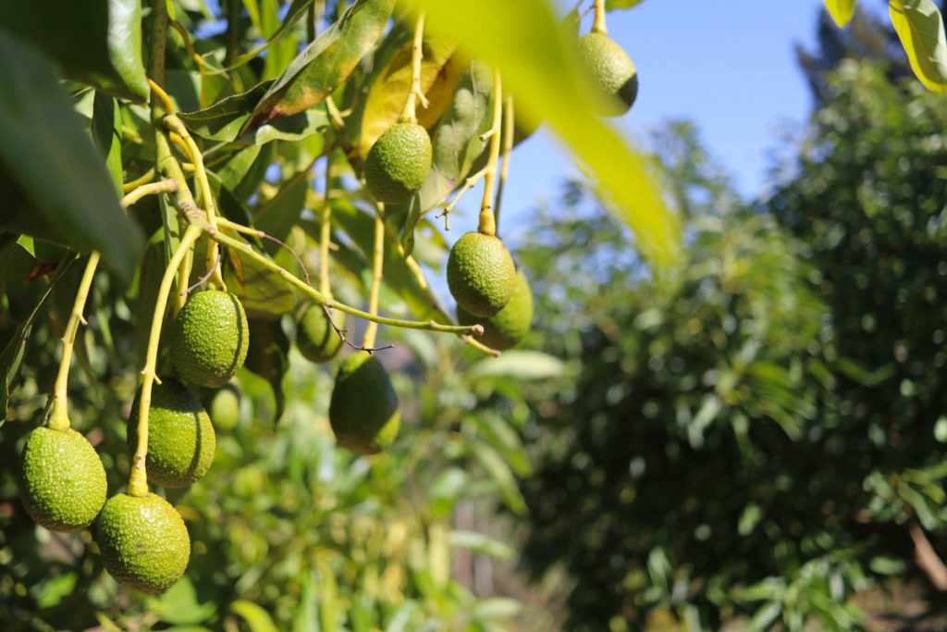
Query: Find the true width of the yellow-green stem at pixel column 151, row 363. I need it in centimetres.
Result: 0.7 cm or so.
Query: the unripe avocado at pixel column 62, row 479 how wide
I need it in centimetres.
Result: Looks like 5.1 cm.
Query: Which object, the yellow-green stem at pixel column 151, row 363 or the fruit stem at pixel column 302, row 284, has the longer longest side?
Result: The fruit stem comes out bigger.
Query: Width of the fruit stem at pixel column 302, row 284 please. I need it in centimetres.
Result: That'd be about 0.5 cm.
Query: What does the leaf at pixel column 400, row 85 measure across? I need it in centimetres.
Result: roughly 5.2 cm
